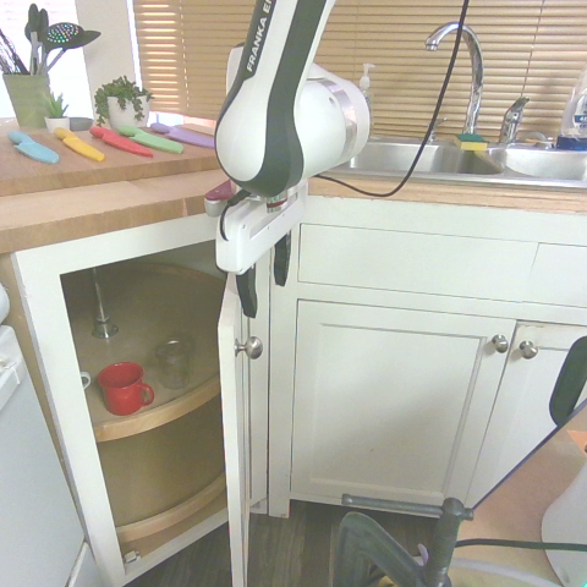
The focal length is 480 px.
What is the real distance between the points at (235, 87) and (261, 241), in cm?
22.4
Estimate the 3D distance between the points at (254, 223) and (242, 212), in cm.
3.2
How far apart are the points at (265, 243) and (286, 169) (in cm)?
20.4
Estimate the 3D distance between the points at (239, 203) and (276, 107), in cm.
18.1
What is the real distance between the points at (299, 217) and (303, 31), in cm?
34.5
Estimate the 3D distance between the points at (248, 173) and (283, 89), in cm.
8.0
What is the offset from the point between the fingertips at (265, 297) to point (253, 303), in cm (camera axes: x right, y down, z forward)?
-1.6, 0.8, -5.4
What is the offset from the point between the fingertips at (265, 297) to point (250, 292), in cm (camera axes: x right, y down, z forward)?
-2.0, -0.7, -6.7
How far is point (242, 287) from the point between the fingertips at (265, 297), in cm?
7.4
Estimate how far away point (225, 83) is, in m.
0.54
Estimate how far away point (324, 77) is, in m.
0.49
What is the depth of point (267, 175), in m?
0.44
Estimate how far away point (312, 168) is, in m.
0.47
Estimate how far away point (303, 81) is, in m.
0.41
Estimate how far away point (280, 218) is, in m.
0.65
